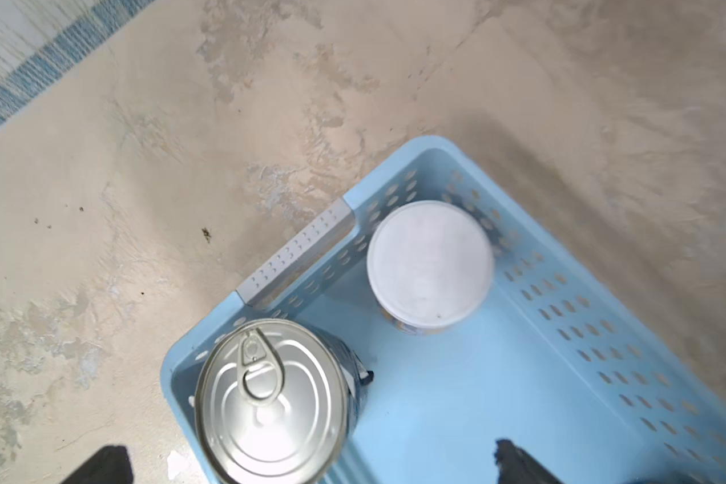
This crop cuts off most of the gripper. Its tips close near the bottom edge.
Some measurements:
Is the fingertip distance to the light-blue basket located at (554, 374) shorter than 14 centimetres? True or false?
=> False
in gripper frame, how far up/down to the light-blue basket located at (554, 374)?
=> Down 9.2 centimetres
